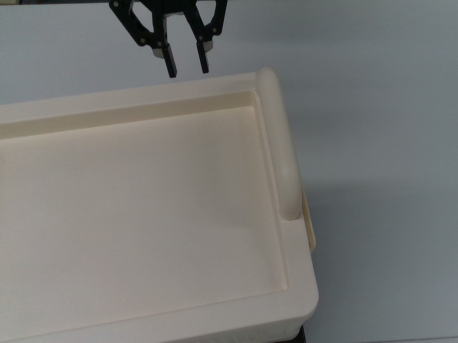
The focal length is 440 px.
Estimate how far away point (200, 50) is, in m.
0.53
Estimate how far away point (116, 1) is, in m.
0.50
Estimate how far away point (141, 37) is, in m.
0.52
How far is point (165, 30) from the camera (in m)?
0.54
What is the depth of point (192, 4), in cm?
50.3
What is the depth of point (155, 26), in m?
0.51
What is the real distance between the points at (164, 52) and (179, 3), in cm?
6.1
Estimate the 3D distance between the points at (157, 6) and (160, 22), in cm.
1.7
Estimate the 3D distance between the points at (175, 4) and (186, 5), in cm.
1.4
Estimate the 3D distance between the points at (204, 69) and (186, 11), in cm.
7.2
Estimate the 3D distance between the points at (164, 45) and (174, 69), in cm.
3.6
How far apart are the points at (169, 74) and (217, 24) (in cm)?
8.6
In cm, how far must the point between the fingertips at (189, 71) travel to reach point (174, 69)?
1.9
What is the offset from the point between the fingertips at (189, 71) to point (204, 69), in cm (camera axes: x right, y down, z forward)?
2.0, -0.1, -1.2
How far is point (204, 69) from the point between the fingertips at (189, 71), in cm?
2.3
